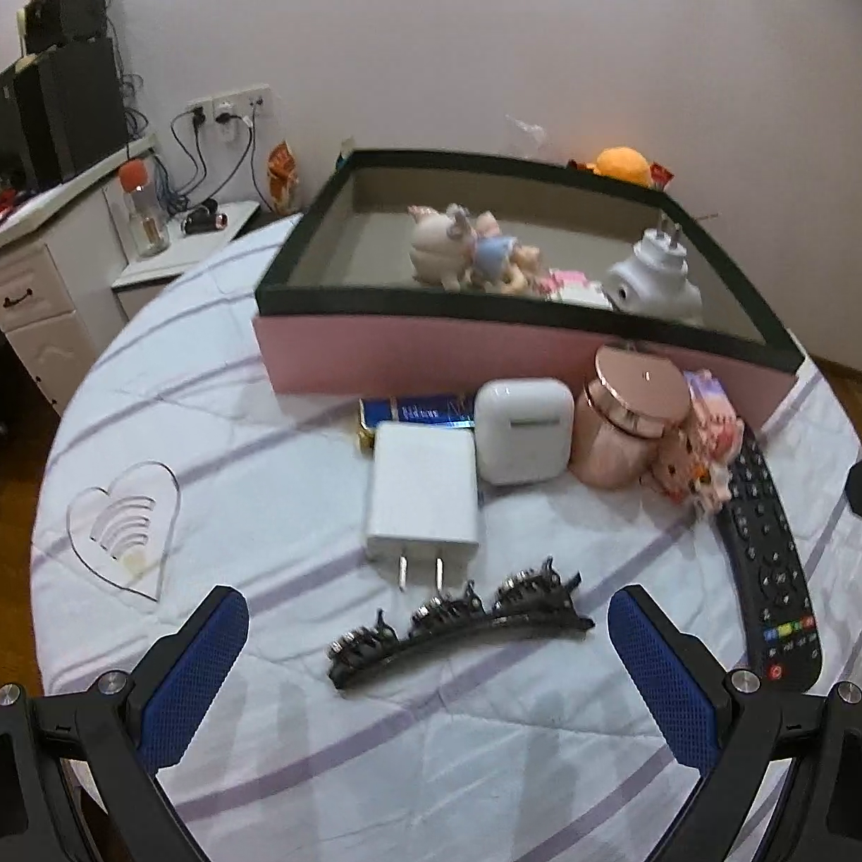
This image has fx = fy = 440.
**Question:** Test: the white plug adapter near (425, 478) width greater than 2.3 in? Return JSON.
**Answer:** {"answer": false}

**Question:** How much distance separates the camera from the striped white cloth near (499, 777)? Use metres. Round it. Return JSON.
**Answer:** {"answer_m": 0.11}

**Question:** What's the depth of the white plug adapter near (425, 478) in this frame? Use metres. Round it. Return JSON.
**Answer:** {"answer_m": 0.16}

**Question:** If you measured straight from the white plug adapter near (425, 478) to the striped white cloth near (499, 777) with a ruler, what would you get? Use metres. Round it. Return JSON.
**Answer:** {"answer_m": 0.11}

